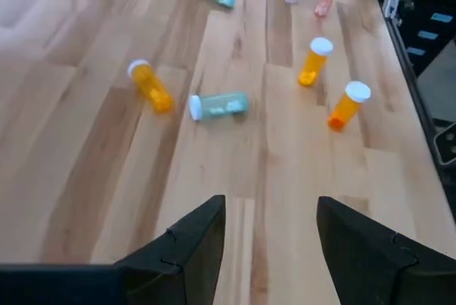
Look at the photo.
> Determine the axial distance between the fingertips and the orange bottle. Round it. Don't use digits.
twenty-three centimetres
> To point the jaws dead-on at the orange bottle, how much should they move horizontally and vertically in the tool frame? Round it. Don't use digits.
twelve centimetres to the left and three centimetres up
